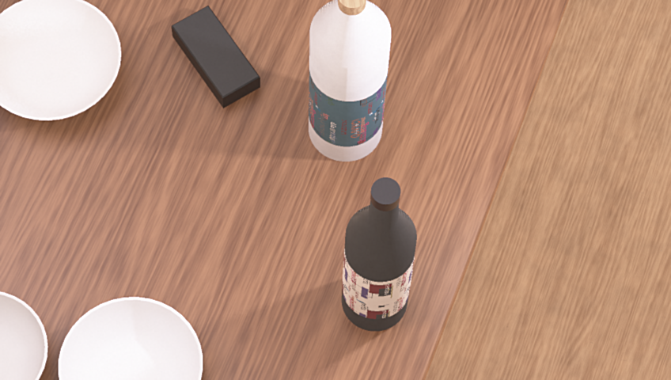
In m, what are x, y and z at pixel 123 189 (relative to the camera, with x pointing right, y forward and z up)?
(-0.248, 2.257, 0.000)

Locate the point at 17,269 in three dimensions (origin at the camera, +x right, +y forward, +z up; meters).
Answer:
(-0.365, 2.213, -0.091)

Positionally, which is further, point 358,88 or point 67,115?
point 67,115

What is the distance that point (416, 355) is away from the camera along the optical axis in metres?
2.18

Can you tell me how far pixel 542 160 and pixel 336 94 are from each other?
1.11m

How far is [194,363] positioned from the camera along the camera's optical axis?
84.11 inches

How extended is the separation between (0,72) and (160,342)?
1.297 ft

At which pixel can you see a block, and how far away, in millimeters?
(215, 56), 2300 millimeters

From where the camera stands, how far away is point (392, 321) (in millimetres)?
2176

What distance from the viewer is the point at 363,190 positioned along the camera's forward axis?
2.26m

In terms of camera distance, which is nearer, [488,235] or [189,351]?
[189,351]

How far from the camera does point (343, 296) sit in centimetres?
216.2

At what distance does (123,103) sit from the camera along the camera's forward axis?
7.561 ft

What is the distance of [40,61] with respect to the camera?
7.617ft

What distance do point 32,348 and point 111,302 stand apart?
10.3cm

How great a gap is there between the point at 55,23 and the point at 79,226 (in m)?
0.27

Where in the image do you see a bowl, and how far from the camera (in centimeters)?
(55, 58), 232.4 centimeters

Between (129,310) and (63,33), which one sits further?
(63,33)

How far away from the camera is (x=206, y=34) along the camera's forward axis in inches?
91.04
